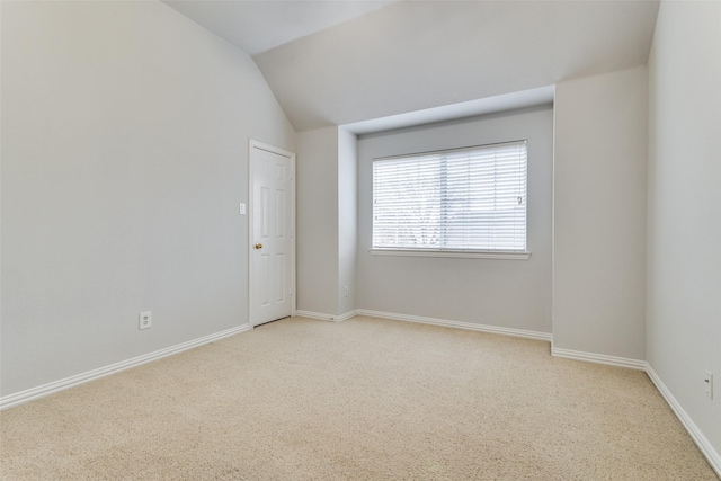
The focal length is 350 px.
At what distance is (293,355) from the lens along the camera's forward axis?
2883 mm

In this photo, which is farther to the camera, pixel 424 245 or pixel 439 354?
pixel 424 245

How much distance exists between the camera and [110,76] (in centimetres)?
247

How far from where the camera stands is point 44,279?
2156 mm

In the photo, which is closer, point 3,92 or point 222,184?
point 3,92

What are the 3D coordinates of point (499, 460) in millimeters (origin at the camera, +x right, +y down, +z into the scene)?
(607, 958, 1525)

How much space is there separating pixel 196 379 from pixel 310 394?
847 mm

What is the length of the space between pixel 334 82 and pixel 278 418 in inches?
119

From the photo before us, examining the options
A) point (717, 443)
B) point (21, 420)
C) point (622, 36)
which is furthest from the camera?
point (622, 36)

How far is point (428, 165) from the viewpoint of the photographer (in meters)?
3.95

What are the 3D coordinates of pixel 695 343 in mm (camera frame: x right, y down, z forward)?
(1644, 503, 1716)

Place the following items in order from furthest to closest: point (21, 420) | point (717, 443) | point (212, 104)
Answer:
point (212, 104)
point (21, 420)
point (717, 443)

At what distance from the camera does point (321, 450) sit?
63.1 inches

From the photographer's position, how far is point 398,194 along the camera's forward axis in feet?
13.6

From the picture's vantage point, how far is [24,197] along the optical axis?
2.07 m

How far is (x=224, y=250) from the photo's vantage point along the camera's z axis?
11.0 feet

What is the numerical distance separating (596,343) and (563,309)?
1.08 feet

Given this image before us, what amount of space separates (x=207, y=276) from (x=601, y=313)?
3.31 m

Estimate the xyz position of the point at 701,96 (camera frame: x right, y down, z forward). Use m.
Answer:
(1.64, -0.69, 1.69)

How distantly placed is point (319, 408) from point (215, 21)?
10.4ft

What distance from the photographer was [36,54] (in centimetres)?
211

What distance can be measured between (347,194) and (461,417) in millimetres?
2833

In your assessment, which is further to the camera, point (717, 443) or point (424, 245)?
point (424, 245)
